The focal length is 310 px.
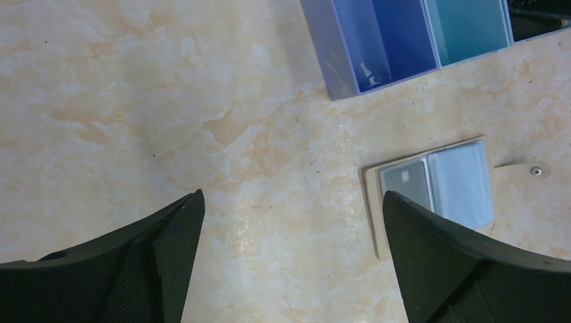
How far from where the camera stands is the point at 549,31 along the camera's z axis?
0.881 ft

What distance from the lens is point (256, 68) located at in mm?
289

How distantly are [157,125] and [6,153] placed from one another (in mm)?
120

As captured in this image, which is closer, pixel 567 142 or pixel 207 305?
pixel 207 305

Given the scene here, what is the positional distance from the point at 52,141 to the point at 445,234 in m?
0.302

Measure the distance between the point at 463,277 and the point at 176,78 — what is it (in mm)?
267

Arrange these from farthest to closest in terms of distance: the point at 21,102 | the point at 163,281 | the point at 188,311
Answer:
the point at 188,311 → the point at 21,102 → the point at 163,281

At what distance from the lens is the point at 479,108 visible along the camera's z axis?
0.340 meters

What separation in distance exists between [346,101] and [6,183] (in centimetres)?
30.9

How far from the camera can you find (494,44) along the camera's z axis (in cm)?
27.0

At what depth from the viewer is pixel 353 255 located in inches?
12.80

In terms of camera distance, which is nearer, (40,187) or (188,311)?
(40,187)

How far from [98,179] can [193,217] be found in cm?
18.4

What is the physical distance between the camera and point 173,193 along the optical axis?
284 millimetres

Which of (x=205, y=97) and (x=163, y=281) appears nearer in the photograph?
(x=163, y=281)

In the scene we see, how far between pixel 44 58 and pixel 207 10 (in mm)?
141

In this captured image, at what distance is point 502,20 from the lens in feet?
0.845

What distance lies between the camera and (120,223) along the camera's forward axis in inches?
10.92

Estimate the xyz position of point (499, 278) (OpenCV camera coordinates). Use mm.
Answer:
(46, 25, 64)

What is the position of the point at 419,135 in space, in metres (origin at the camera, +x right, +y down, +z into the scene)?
(0.145, -0.028, 0.328)

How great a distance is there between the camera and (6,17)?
0.248 meters

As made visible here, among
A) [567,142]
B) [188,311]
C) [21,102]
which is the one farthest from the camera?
[567,142]

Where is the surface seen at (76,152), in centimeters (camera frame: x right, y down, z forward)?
(-18.0, -0.8, 26.6)
